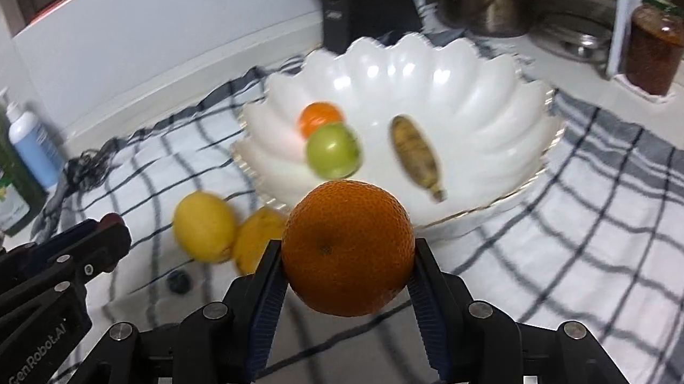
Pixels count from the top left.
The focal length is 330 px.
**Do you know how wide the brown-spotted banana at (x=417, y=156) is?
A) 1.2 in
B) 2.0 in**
A)

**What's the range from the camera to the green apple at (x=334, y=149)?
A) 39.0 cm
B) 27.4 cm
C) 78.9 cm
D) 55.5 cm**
B)

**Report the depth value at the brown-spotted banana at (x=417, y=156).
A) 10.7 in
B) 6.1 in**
A)

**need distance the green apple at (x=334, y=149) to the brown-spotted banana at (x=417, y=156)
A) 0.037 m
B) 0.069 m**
B)

